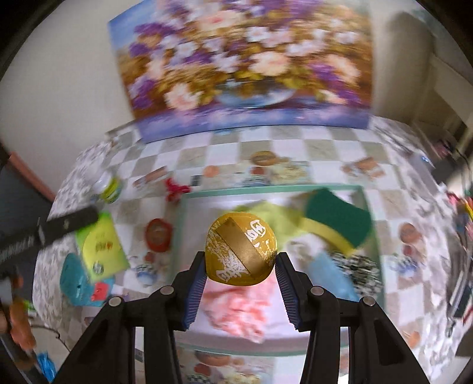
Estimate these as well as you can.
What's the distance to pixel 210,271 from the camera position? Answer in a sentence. The distance between the camera and pixel 210,271 comes out to 11.2 centimetres.
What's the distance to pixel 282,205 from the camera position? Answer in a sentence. The distance between the camera and pixel 282,205 comes out to 27.8 centimetres.
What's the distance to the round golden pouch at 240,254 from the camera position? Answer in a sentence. The distance between the camera and the round golden pouch at 240,254 comes out to 11.1 centimetres.
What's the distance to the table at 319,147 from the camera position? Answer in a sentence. The distance between the camera and the table at 319,147 comes out to 32.3 centimetres.
